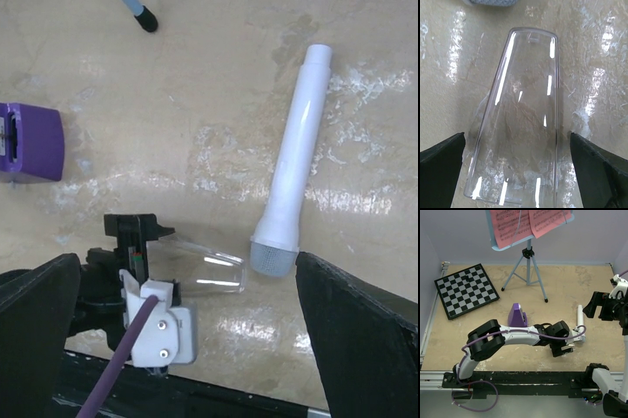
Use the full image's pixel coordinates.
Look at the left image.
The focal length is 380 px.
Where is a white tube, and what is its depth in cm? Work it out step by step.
Pixel: (293, 148)
Endpoints: (269, 275), (310, 46)
Span in pixels = √((310 - 269)² + (275 - 46)²) = 233 px
True span ≈ 23.2 cm
Depth = focal length × true span / span in pixels = 380 × 23.2 / 233 = 37.8 cm
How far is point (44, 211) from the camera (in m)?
0.50
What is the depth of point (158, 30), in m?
0.45
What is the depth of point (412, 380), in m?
0.07
